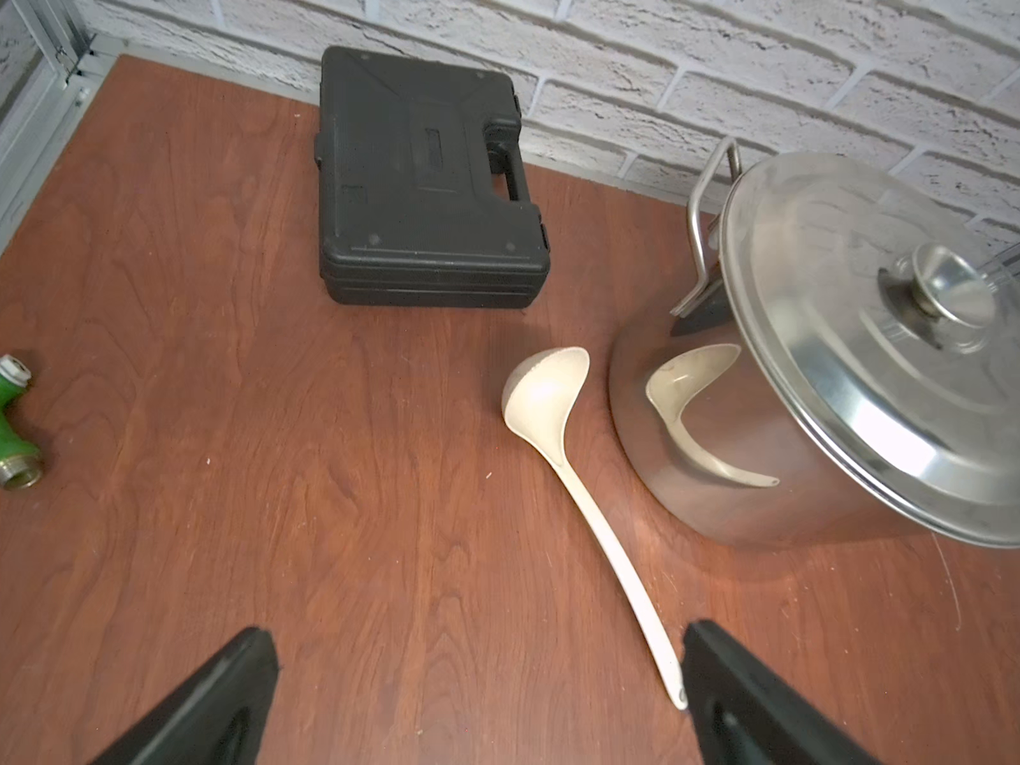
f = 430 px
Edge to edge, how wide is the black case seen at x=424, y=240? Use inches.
Close to 7.4in.

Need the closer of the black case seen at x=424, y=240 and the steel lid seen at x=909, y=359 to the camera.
The nearer one is the steel lid.

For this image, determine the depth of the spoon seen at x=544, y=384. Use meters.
It's 0.332m away.

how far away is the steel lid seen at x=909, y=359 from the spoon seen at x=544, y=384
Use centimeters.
Somewhere around 21.4cm.

